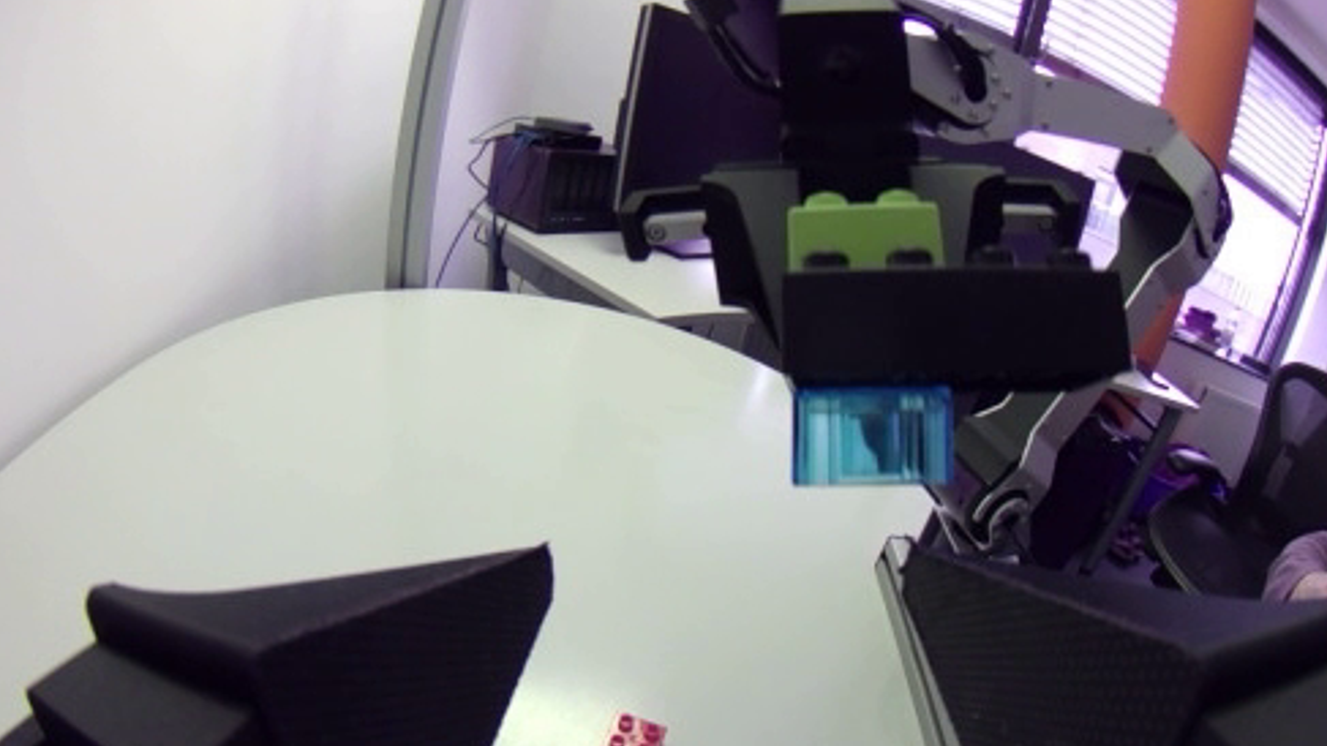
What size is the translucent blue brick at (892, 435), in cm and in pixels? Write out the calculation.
True size ≈ 2.8 cm
Endpoints: (794, 435), (949, 435)
Size in the image = 949 - 794 = 155 px
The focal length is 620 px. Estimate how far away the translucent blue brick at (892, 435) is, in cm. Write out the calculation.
Depth = focal length · true size / size in the image = 620 · 2.8 / 155 = 11.2 cm
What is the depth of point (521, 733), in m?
0.314
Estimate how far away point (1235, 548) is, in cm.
110.8
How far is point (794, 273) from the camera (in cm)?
10.4
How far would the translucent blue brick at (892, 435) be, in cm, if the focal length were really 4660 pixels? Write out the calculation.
Depth = focal length · true size / size in the image = 4660 · 2.8 / 155 = 84.2 cm
